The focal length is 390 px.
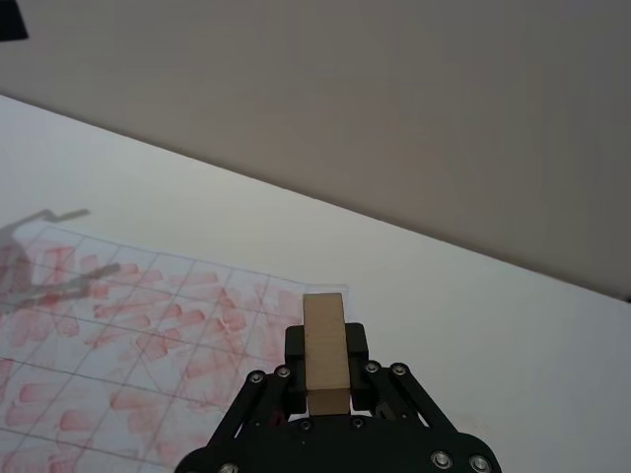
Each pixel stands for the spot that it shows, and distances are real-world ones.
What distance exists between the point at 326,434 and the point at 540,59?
1.031 ft

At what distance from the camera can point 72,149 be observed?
0.397m

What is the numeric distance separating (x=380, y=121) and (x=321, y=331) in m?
0.252

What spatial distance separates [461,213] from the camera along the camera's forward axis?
38.3cm

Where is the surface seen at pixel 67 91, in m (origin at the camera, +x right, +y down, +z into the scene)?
(-0.286, -0.168, 0.439)

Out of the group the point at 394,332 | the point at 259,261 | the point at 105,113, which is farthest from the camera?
the point at 105,113

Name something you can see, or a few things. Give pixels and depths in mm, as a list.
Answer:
- stamp [324, 353]: 151 mm

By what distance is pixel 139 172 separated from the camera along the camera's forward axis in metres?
0.384

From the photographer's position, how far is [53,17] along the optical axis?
39.5 centimetres

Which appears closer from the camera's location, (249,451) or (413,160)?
(249,451)

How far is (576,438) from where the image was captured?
0.822ft

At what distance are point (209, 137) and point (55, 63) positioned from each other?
0.630 feet

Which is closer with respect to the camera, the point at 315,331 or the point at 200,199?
the point at 315,331

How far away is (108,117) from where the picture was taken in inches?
17.43

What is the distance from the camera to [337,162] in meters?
0.391

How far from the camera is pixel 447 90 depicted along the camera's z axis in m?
0.324

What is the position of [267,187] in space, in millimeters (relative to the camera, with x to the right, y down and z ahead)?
(-51, -51, 400)

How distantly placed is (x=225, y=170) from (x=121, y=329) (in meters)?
0.207
